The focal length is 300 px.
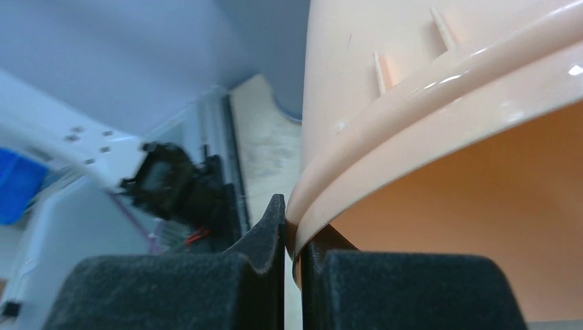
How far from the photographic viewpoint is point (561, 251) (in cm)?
19.0

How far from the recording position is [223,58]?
588 millimetres

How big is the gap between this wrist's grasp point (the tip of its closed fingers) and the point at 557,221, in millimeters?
175

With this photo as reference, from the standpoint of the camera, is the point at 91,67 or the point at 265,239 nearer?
the point at 265,239

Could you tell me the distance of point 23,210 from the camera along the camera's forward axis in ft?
2.979

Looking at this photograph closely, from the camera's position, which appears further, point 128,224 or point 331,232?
point 128,224

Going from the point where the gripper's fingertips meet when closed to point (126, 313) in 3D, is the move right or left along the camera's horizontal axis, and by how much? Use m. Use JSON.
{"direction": "left", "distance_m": 0.016}

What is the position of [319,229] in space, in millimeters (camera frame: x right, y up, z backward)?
(6, -17, -84)

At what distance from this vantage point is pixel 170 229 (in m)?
0.485

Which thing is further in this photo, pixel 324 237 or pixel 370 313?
pixel 324 237

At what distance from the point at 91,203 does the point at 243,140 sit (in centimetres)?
42.5

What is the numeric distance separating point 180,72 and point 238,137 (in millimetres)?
196

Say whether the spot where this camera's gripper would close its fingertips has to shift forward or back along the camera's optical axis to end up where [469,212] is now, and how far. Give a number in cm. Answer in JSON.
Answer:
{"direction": "forward", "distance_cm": 3.7}

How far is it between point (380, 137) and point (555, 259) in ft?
0.674

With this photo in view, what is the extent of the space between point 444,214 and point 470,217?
0.021m

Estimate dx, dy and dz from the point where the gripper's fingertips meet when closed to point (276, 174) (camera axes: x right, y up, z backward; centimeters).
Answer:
(-3.0, 0.8, -29.7)

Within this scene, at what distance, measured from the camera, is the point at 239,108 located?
0.572 metres

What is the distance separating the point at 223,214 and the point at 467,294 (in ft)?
1.426

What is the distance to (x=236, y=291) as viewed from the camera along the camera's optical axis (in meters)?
0.034

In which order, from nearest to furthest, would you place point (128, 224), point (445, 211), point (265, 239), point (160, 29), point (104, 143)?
point (265, 239) < point (445, 211) < point (104, 143) < point (160, 29) < point (128, 224)

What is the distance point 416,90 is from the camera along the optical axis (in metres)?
0.061

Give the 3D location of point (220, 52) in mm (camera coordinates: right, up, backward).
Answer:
(-150, 227, -577)

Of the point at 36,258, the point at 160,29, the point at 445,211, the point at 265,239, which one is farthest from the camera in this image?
the point at 36,258

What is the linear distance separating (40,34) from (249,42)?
0.373 metres

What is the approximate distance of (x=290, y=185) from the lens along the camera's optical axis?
0.422 meters

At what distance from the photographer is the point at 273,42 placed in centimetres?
37.6

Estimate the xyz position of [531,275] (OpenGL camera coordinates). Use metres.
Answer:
(0.157, -0.071, -0.195)
